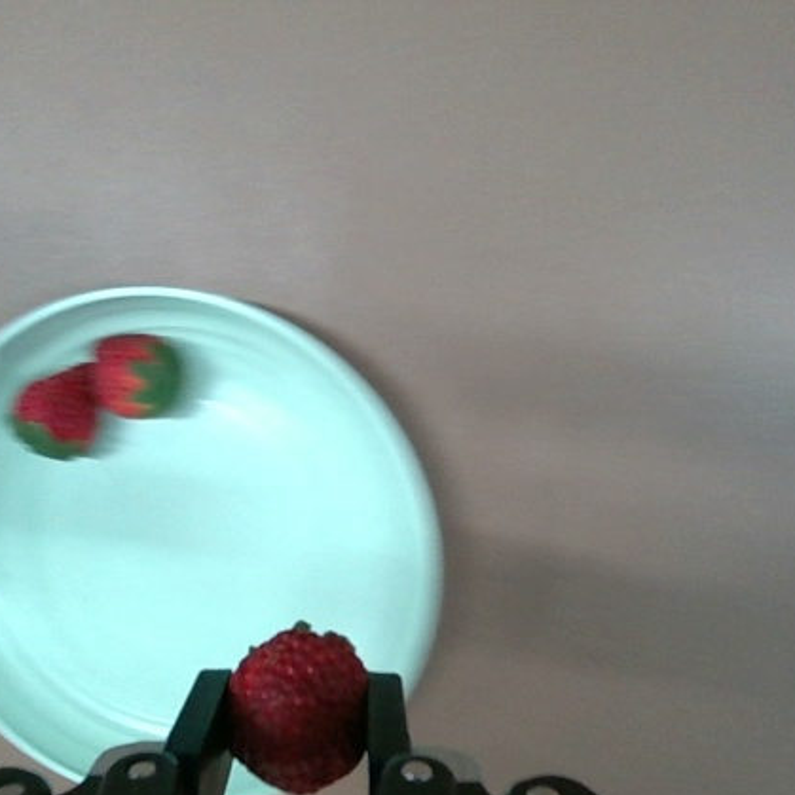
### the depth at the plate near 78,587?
Maybe 295 mm.

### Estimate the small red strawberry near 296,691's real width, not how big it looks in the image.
27 mm wide.

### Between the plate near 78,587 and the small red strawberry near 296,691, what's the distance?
Somewhere around 182 mm.

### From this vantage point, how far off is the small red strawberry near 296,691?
141 mm from the camera.

